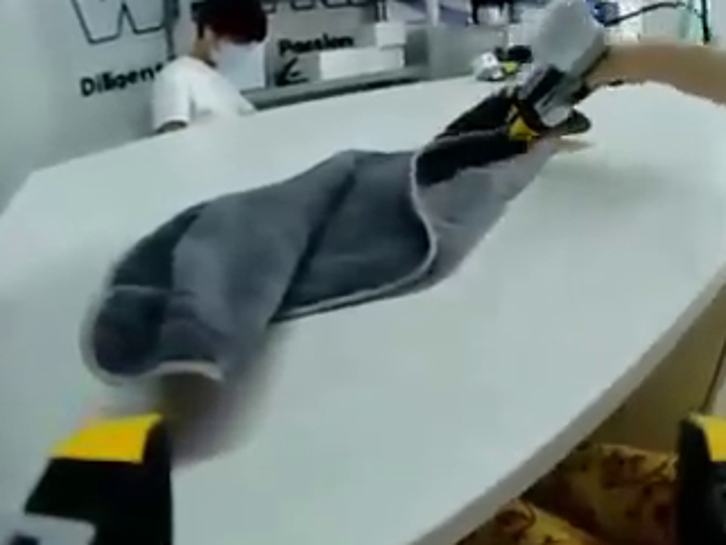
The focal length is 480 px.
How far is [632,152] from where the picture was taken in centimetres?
55.9

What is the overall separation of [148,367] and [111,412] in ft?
0.246

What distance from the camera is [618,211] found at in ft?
1.310

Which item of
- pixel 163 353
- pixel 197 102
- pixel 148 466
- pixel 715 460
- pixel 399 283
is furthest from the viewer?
pixel 197 102

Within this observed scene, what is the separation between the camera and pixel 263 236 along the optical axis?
357 millimetres

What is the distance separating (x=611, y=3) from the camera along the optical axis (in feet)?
14.222

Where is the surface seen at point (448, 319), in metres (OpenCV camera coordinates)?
(0.052, 0.030, 0.291)

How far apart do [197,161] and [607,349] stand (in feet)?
2.433

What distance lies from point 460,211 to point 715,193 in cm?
28.6

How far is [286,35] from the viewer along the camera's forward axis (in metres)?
3.374

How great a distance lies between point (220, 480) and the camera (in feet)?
0.652

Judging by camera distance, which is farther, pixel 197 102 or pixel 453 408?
pixel 197 102

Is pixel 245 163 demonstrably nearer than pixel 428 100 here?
Yes

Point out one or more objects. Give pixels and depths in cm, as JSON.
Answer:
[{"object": "table", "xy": [415, 412], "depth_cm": 22.6}, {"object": "towel", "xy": [301, 243], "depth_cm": 37.7}]

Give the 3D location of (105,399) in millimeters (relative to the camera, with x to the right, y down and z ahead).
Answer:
(-160, 81, 255)

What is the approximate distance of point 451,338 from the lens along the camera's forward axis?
0.903ft

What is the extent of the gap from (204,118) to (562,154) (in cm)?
123.9

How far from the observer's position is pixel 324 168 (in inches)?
20.04
